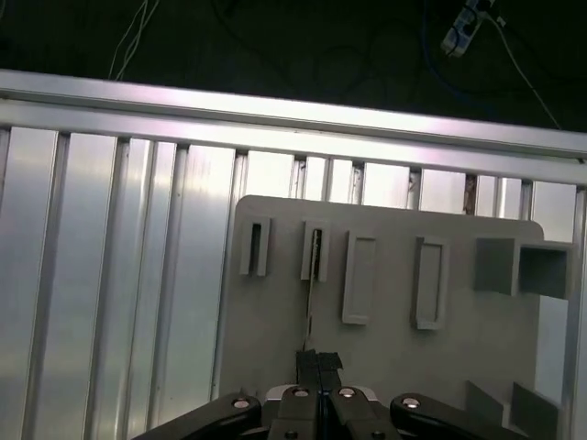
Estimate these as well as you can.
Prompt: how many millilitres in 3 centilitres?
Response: 3 centilitres is 30 millilitres.

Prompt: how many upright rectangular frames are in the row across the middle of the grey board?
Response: There are four of them in the row.

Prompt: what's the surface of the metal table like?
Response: It's shiny bare metal with long parallel grooves running along it.

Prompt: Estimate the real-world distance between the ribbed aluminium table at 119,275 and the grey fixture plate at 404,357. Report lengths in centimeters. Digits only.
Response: 19.5

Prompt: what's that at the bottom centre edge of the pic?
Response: It's the black gripper, with its fingertips pointing up into the view.

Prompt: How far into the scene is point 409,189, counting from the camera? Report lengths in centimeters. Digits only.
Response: 25.0

